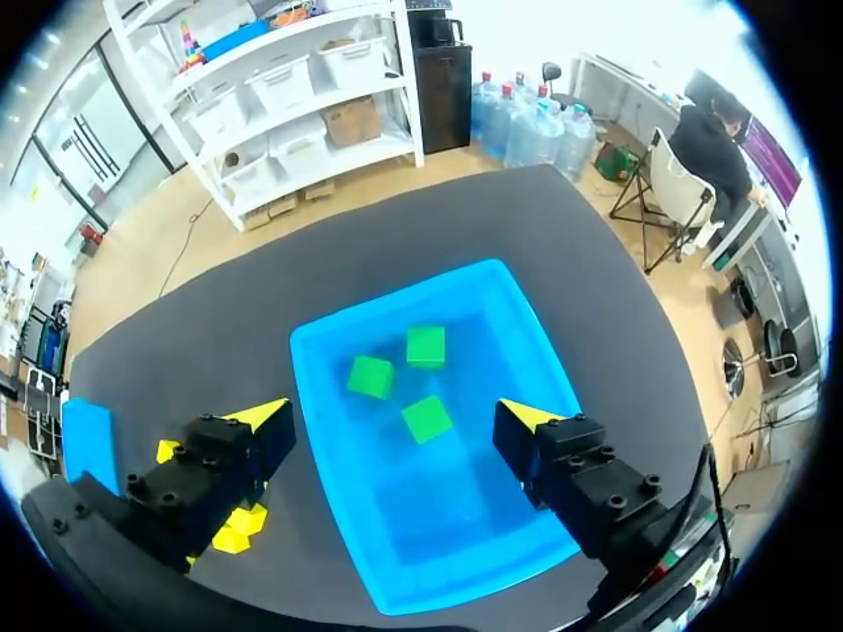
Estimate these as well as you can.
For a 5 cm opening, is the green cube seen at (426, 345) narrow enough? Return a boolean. True
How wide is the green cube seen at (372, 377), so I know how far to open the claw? 3.4 cm
